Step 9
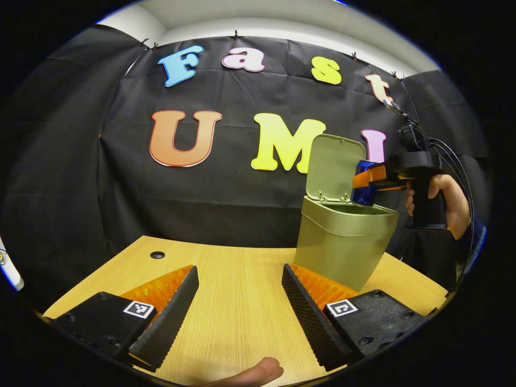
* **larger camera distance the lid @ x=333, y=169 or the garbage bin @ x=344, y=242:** the lid
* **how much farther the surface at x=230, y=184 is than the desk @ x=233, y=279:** 239 millimetres
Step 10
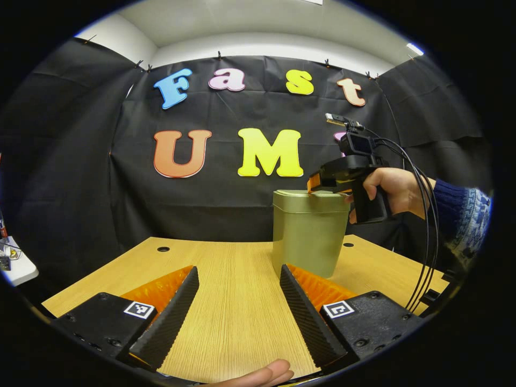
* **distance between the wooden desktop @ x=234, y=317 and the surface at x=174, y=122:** 941 millimetres
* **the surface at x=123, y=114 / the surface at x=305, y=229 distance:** 1094 millimetres
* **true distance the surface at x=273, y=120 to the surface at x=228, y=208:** 589 millimetres
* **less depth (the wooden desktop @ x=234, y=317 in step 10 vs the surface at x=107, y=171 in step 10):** the wooden desktop @ x=234, y=317 in step 10
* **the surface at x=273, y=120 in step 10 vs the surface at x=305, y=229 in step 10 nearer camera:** the surface at x=305, y=229 in step 10
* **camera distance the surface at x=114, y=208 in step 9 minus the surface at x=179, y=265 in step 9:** 112 millimetres
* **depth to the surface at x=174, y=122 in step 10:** 747 millimetres
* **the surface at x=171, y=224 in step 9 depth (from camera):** 591 millimetres
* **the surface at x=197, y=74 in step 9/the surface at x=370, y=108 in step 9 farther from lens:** the surface at x=370, y=108 in step 9
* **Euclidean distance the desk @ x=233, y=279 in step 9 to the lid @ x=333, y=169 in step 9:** 419 millimetres
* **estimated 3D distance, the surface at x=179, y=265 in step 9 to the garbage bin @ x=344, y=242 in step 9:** 428 millimetres
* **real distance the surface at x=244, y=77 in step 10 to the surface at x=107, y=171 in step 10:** 991 millimetres
